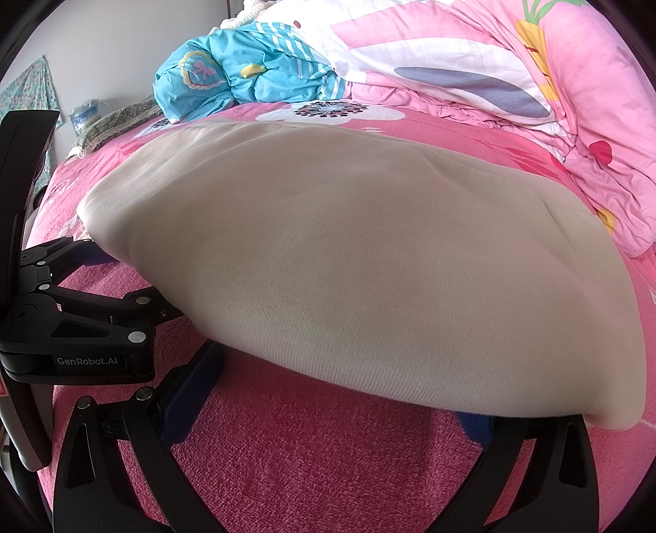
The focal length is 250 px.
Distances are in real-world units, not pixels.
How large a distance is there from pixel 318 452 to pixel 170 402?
0.070 meters

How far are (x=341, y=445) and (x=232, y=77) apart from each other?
0.688m

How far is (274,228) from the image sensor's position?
0.090m

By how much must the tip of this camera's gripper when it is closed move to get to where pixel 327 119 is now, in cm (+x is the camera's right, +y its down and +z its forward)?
(0.2, -29.6, 22.7)

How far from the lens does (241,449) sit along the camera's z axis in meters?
0.097

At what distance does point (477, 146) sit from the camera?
287 mm

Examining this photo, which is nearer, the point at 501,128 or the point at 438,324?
the point at 438,324

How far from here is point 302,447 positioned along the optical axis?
0.099 metres

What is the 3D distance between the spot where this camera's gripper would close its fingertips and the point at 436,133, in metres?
0.354

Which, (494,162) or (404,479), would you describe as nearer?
(404,479)

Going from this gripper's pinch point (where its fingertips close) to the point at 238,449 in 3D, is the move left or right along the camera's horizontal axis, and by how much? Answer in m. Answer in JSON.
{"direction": "left", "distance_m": 0.044}

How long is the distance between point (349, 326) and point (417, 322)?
0.020 metres

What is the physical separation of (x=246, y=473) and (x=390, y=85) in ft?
1.977

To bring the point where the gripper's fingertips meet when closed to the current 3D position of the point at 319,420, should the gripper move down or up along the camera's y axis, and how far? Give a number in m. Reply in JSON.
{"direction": "down", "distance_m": 0.032}

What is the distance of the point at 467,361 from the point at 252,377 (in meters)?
0.104

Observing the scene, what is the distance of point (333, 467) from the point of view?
9.2cm

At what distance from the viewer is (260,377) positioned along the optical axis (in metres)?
0.122

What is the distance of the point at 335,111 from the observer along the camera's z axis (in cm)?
39.4

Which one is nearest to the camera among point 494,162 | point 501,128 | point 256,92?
point 494,162

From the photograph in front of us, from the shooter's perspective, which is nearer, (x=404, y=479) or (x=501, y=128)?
(x=404, y=479)

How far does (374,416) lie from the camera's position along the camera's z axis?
10.8cm

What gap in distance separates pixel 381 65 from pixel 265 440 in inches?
21.45

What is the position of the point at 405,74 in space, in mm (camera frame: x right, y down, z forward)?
(143, -368, 328)

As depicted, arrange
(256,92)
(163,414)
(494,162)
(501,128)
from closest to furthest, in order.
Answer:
(163,414), (494,162), (501,128), (256,92)

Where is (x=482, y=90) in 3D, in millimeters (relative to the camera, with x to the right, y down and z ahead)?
(277, -332, 288)

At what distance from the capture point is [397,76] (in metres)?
0.344

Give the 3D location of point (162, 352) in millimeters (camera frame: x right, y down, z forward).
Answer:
(-106, 49, 135)
